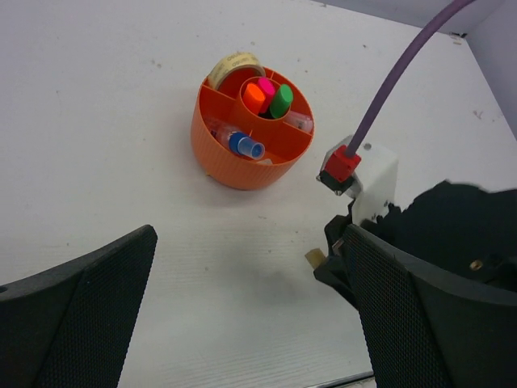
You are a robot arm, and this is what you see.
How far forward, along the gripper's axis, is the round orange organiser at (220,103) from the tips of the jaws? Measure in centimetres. about 25.4 centimetres
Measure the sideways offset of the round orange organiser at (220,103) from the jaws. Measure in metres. left 0.042 metres
